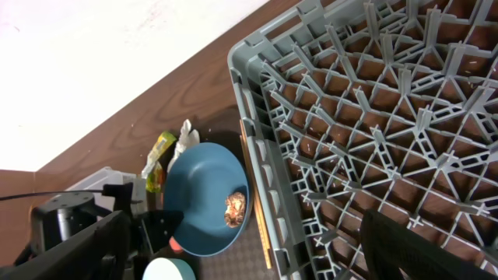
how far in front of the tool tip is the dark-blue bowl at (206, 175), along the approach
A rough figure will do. 0.37 meters.
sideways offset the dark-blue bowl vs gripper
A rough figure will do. Left 0.09 meters.
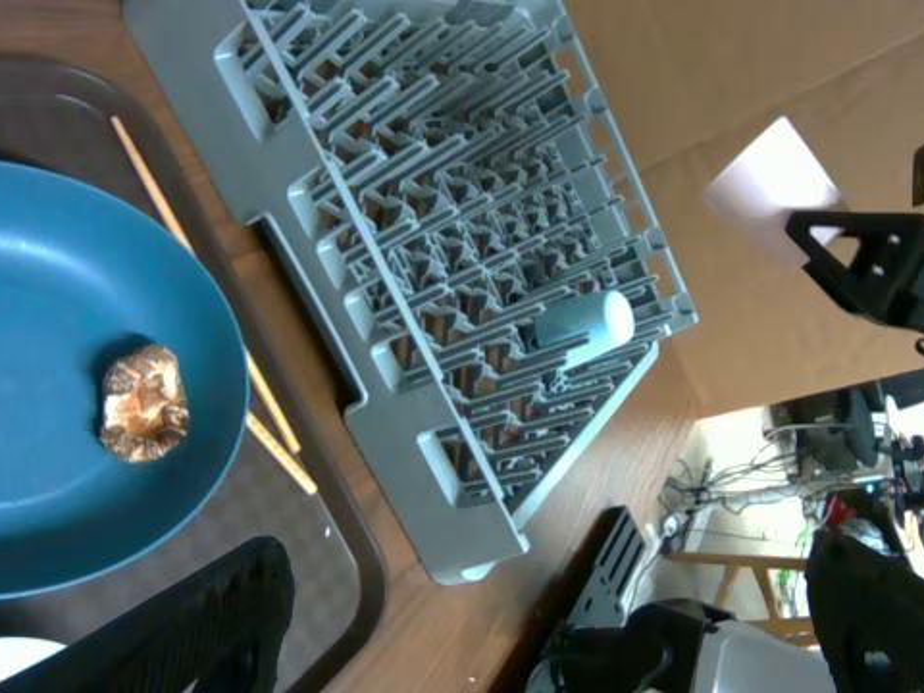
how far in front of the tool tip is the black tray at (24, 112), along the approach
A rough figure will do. 0.30 meters.
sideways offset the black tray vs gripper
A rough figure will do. Left 0.30 meters.
